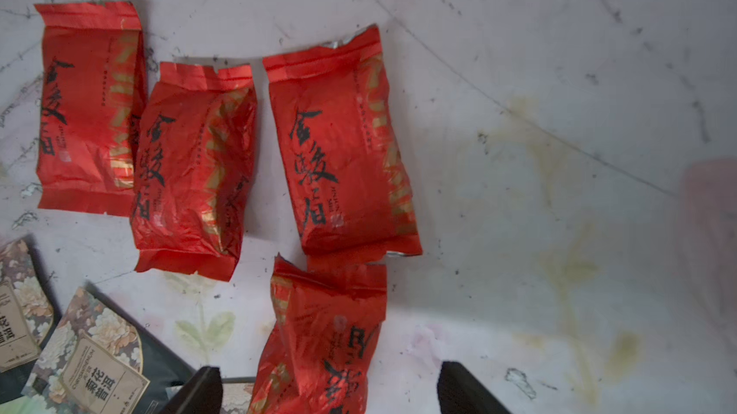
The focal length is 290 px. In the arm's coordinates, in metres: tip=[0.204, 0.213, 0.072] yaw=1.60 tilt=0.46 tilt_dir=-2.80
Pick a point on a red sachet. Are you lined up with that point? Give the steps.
Red sachet: pixel (320, 342)
Where the gripper would land: (340, 335)
Offset right in the picture: about -0.009 m
Offset up in the picture: about -0.003 m
Picture right, in the arm's axes = (cos(yaw), sin(yaw)) = (cos(1.60), sin(1.60)) = (-0.029, 1.000)
Picture up, in the arm's axes = (-sin(yaw), cos(yaw)) = (-1.000, -0.029)
Move = offset right * picture right + offset up * picture up = -0.009 * (-0.029, 1.000) + (-0.003) * (-1.000, -0.029) = (0.003, -0.009) m
New position = tip + move = (0.204, 0.213) + (0.003, -0.009) = (0.207, 0.204) m
Length of the move = sqrt(0.003^2 + (-0.009)^2) = 0.009 m
Lined up (within 0.02 m)? 0.009 < 0.02, so yes
